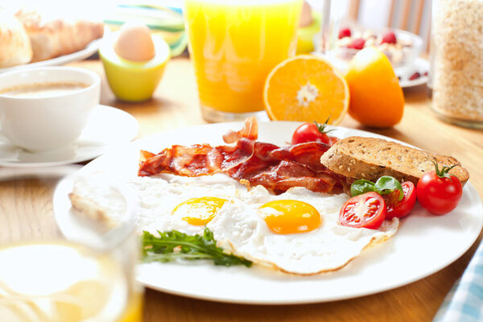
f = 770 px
**Question:** real length of the toasted bread slice? Reply in plain English.
**Answer:** Somewhere around 10.2 centimetres.

**Question:** What depth does the camera see the orange half at (x=306, y=91) at? Reply in plain English.
**Answer:** The camera is 64.8 centimetres from the orange half at (x=306, y=91).

**Question:** I'm curious how wide the orange half at (x=306, y=91) is. Reply in plain English.
**Answer:** Around 7.1 centimetres across.

**Question:** How far does the fried egg at (x=256, y=220) sit from the herb garnish at (x=187, y=248)? Reply in plain English.
**Answer:** 5.1 centimetres

**Question:** Which is nearer to the camera, would you say: the herb garnish at (x=187, y=248) or the toasted bread slice? Reply in plain English.
**Answer:** The nearer one is the herb garnish.

**Question:** How far off is the fried egg at (x=256, y=220) from whoever took this picture? Reply in plain English.
**Answer:** Roughly 48.1 centimetres from the viewpoint.

**Question:** Okay, and how long is the fried egg at (x=256, y=220)? Reply in plain English.
**Answer:** Estimated 19.3 centimetres.

